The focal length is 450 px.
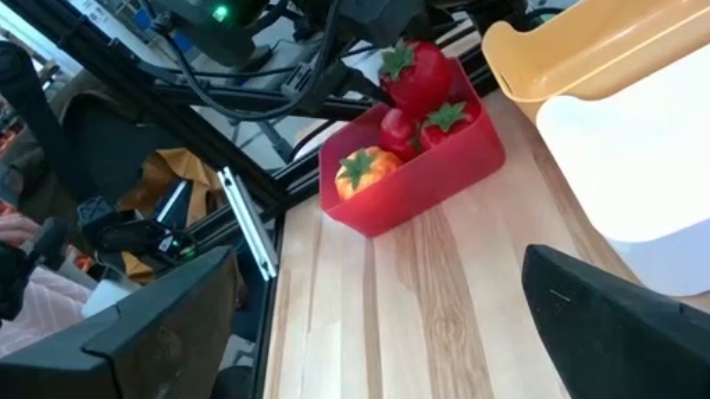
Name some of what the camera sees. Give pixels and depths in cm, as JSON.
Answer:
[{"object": "red basket", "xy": [410, 166], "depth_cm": 42.1}]

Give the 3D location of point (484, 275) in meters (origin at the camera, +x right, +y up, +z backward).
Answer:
(0.106, -0.063, -0.377)

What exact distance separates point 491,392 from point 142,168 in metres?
1.106

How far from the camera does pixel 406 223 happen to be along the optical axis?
1.547 feet

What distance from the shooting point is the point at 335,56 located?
14.74 inches

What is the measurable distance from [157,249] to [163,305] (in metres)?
0.690

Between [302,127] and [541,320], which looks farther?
[302,127]

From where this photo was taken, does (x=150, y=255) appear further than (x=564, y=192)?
Yes

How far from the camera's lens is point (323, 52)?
332mm

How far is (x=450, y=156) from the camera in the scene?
16.41 inches

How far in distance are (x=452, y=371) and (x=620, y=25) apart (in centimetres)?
35.4

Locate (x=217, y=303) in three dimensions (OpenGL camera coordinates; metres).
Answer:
(-0.028, -0.021, -0.091)

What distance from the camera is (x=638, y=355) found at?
7.3 centimetres

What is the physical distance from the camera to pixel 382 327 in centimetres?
40.9

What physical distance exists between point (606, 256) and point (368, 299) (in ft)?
0.685

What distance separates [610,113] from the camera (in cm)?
33.5

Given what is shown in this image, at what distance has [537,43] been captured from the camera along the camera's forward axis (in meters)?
0.445
